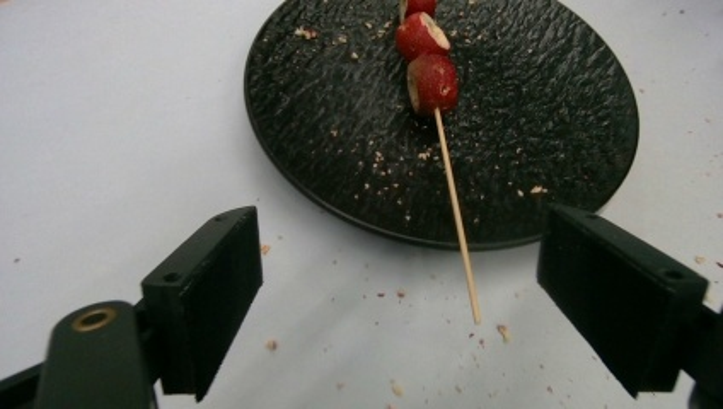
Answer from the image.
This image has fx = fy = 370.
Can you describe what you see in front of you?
A round black plate sits on a white surface, with a thin wooden skewer of red pieces resting on it and its bare end sticking out over the rim. Small crumbs are scattered on the plate and around it. My two dark gripper fingers are open at either side of the view.

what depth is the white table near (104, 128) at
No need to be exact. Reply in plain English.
Looks like 0.20m.

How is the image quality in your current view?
The image is a little soft and grainy, but the main objects are easy to make out.

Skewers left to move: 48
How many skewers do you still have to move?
48 skewers

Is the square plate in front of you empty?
The plate is round, and it isn't empty.

